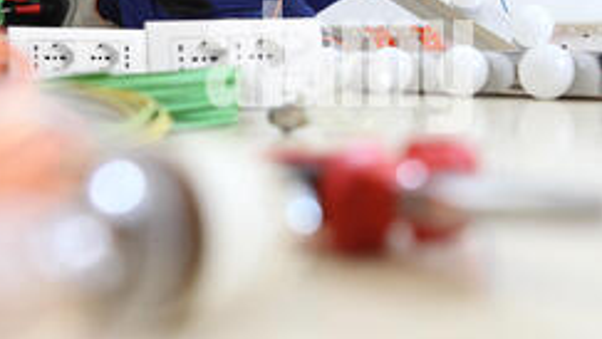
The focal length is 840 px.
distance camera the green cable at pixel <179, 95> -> around 970 mm
